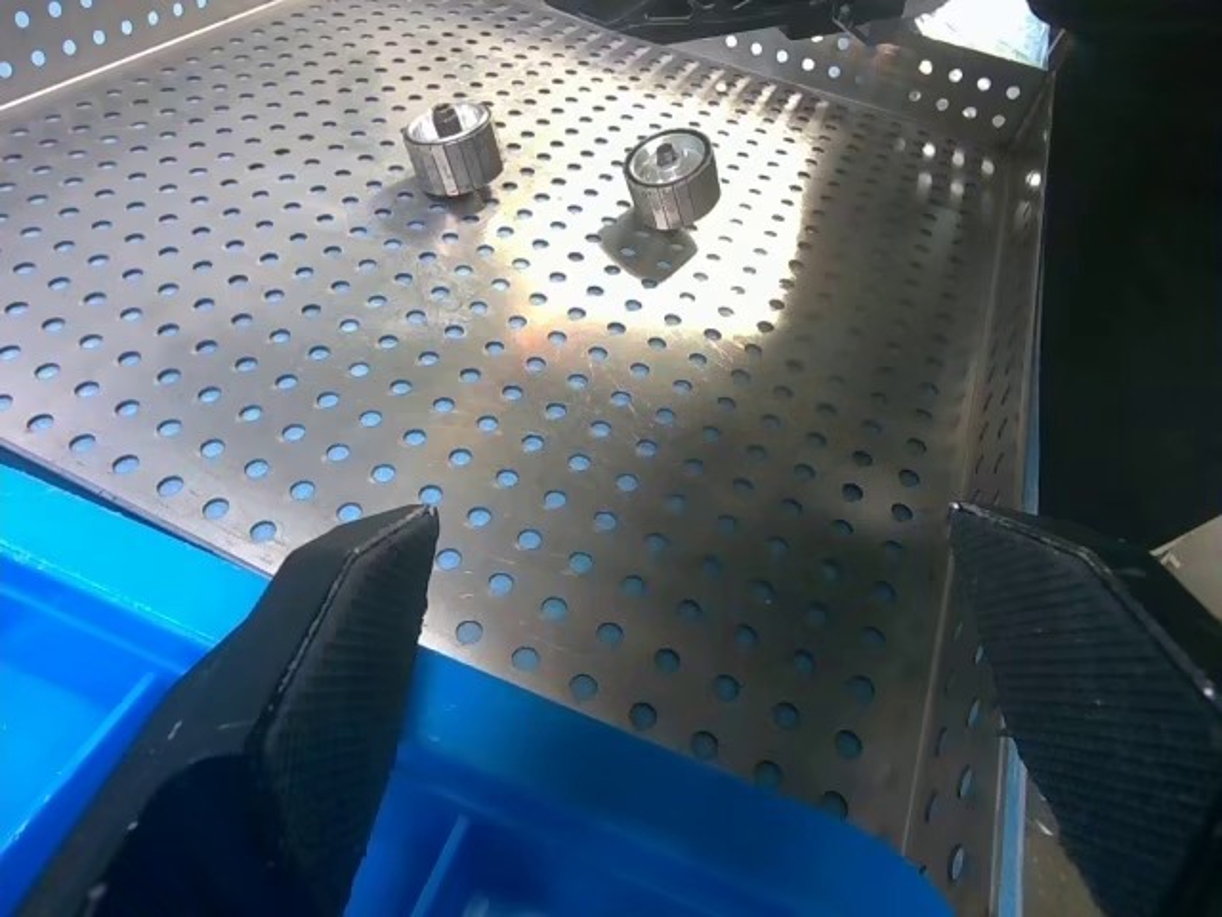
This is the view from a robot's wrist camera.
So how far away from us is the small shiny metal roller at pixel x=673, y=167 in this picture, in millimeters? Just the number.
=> 302
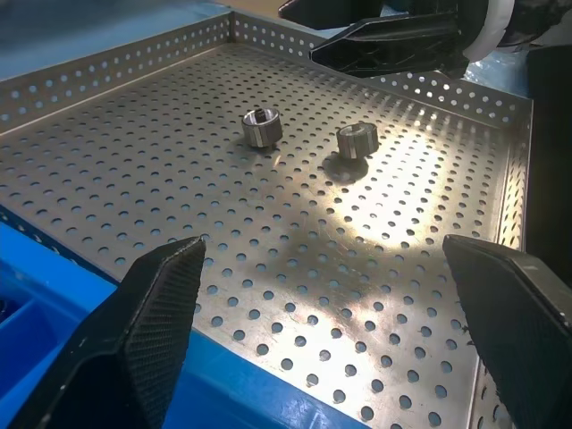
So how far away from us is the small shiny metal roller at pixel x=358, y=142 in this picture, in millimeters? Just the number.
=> 310
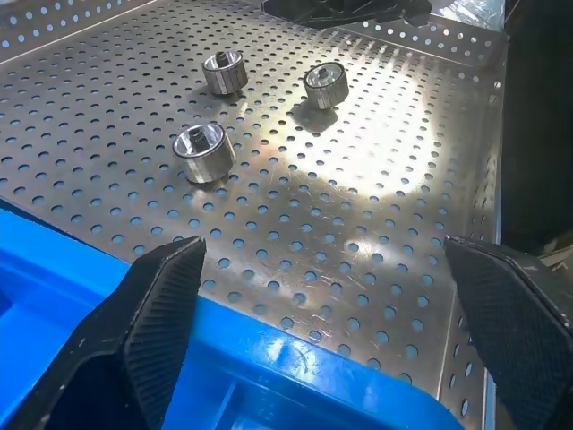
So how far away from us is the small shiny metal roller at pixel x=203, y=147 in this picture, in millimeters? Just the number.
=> 243
